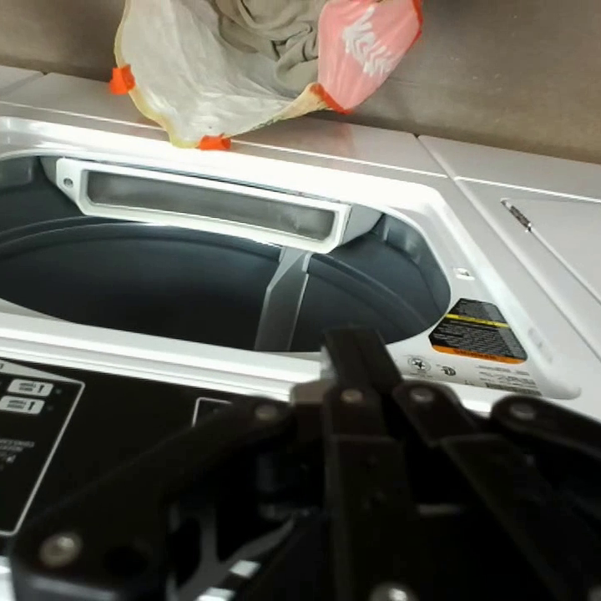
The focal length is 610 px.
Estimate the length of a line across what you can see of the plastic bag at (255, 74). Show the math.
Actual size ~ 41.3 cm
Edge pixels: (113, 74), (389, 74)
Size in pixels = 389 - 113 = 276 px
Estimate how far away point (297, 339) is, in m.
1.02
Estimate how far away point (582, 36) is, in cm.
108.7
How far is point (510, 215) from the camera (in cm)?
78.4
